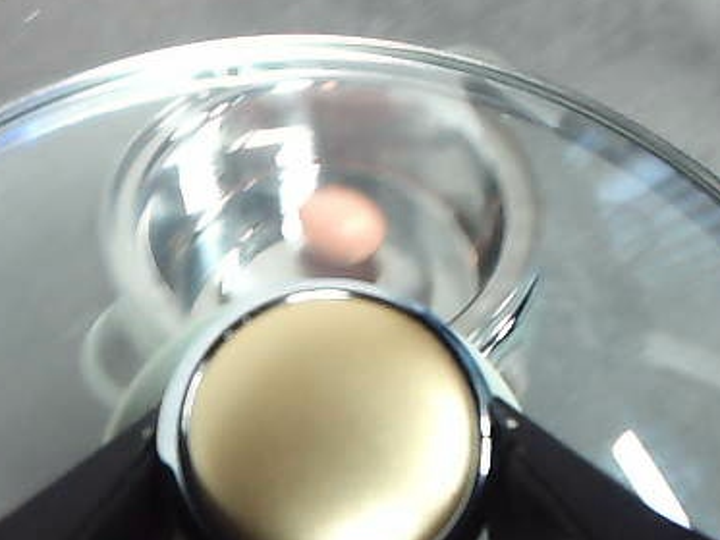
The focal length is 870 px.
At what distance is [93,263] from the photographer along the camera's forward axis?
610 millimetres

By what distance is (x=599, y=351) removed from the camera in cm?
56.0

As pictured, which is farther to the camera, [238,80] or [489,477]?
[238,80]

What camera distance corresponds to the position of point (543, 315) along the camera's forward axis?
57.3cm

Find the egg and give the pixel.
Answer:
(344, 228)

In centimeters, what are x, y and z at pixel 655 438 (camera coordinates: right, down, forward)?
(17.4, 9.9, 52.7)

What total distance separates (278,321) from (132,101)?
9.7cm

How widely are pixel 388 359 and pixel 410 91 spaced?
110mm

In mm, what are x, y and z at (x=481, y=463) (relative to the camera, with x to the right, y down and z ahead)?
(15, 23, 107)

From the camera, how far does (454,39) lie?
0.75 metres

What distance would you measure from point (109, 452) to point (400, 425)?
0.122ft

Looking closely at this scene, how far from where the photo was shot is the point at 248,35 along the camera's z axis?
0.75m

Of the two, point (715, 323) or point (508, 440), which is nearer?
point (508, 440)

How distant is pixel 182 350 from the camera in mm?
128

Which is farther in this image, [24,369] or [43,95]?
[24,369]

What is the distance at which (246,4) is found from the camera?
0.78 metres

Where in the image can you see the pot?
[182, 201]

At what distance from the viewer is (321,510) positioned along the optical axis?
0.10m

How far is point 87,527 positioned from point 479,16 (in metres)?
0.73
